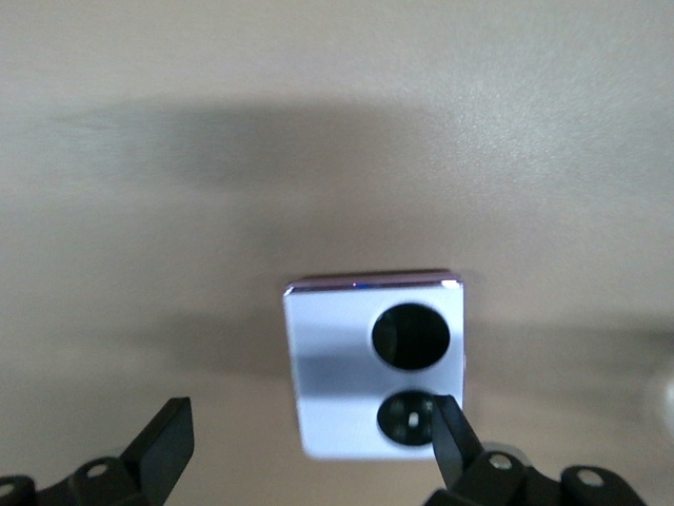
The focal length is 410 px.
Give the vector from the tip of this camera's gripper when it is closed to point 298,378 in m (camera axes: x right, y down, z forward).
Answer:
(-0.008, -0.003, 0.023)

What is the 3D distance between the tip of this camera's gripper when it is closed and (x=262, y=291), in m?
0.056

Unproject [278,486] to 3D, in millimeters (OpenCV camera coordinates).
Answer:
(-33, 127, 221)

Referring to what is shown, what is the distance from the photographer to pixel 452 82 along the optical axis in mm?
157

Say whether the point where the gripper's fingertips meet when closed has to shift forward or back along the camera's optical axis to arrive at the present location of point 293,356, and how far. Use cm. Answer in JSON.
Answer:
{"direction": "forward", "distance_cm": 2.1}

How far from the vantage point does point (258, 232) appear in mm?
182

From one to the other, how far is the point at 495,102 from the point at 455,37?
2.9cm

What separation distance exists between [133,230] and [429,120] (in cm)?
14.1

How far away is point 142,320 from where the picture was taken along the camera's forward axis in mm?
201

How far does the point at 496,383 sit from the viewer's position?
7.50 inches

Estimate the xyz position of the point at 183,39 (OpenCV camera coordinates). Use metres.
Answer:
(-0.063, -0.087, 0.163)

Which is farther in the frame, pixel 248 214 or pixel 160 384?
pixel 160 384

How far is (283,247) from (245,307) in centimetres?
3.6

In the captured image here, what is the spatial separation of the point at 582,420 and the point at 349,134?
6.73 inches

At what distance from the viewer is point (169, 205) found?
0.600 ft

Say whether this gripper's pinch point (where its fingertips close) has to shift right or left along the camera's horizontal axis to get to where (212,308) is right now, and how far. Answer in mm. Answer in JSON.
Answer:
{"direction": "left", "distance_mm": 50}

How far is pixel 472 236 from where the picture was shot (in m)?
0.173

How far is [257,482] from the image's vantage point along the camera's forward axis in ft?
0.728

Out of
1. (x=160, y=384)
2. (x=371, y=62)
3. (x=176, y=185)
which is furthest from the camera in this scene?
(x=160, y=384)

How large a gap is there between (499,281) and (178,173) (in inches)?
5.84

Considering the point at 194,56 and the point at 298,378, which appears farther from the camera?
the point at 298,378

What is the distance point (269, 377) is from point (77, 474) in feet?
0.346

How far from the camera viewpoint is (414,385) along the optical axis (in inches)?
7.11

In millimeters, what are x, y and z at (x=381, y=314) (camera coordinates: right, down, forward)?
(18, 26, 174)

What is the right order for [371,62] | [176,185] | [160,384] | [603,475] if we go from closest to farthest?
[603,475] < [371,62] < [176,185] < [160,384]

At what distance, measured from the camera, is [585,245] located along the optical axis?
16.9cm
